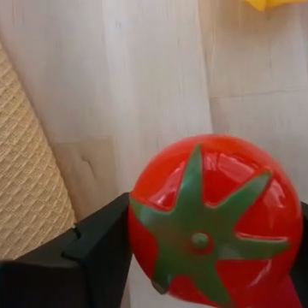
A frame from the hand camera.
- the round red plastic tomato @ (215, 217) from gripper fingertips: 0.04 metres.
